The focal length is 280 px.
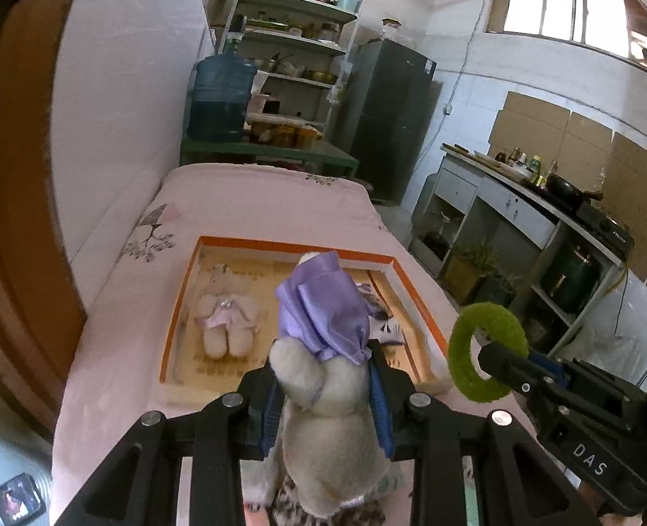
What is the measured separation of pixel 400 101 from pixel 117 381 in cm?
251.1

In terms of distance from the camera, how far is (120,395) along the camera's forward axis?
176 mm

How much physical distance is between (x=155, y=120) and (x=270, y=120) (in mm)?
698

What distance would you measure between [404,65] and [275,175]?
1.934 m

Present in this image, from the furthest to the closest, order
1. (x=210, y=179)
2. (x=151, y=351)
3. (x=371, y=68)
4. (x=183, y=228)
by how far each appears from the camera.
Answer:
(x=371, y=68) > (x=210, y=179) > (x=183, y=228) > (x=151, y=351)

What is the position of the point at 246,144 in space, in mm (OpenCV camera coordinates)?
(-325, -504, 1073)

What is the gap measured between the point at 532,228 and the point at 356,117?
1634 millimetres

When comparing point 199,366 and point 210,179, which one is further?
point 210,179

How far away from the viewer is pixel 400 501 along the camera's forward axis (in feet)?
0.528

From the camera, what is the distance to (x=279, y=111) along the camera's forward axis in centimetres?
213.9

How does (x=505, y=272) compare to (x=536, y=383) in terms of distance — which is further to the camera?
(x=505, y=272)

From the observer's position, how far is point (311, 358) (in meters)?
0.092

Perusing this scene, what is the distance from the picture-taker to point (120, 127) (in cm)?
29.2

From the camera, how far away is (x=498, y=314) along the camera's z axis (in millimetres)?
154

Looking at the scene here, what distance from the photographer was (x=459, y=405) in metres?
0.260

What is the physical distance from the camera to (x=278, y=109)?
2005 mm

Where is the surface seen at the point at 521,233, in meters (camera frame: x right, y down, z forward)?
(1.133, -0.186, 1.293)

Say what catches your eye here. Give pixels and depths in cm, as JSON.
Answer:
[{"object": "lilac dress", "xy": [227, 321], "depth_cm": 24.4}, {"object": "orange-rimmed cardboard tray", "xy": [286, 246], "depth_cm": 39.1}, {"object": "purple cloth hood", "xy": [326, 308], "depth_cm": 9.1}]
